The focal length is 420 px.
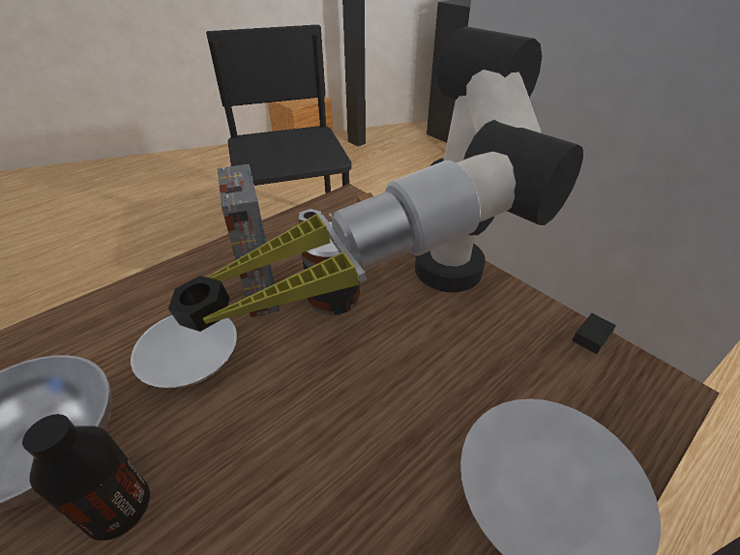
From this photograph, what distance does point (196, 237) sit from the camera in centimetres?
202.3

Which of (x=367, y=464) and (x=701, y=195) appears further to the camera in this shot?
(x=701, y=195)

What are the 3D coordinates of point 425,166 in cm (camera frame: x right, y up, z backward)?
(33.6, 67.4, -257.8)

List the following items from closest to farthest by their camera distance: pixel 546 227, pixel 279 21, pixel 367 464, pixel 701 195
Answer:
pixel 367 464 < pixel 701 195 < pixel 546 227 < pixel 279 21

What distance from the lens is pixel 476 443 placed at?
0.43m

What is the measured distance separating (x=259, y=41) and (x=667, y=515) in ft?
6.46

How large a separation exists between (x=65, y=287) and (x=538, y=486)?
1961 millimetres

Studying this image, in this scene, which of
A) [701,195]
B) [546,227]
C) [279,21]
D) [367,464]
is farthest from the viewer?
[279,21]

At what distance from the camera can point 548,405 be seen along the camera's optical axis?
17.88 inches

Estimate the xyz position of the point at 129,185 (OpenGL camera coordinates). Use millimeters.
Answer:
(-1364, 523, -2410)

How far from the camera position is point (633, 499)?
38.8 cm

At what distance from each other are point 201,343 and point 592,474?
464mm

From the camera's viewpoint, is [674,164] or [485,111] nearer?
[485,111]

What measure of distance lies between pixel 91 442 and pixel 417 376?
32.6cm

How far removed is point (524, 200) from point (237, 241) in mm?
321

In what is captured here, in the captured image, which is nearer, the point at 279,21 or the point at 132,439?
the point at 132,439

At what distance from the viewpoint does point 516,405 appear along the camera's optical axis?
455 mm

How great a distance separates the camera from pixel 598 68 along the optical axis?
0.74 m

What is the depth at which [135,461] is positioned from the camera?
43.2 centimetres

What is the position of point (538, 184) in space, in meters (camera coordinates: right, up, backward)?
(0.146, 0.081, -0.368)

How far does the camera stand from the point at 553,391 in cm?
49.3

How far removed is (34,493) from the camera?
36.6 cm

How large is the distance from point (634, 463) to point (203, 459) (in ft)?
1.39
